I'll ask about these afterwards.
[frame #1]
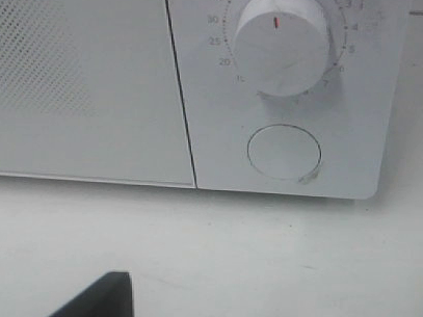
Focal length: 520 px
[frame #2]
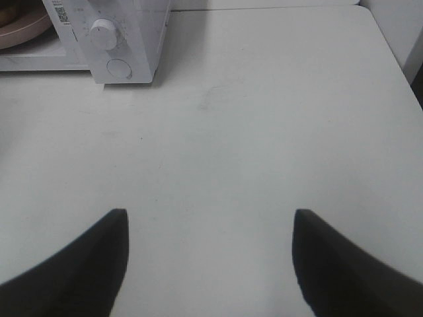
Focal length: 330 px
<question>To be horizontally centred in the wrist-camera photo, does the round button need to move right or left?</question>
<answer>right</answer>
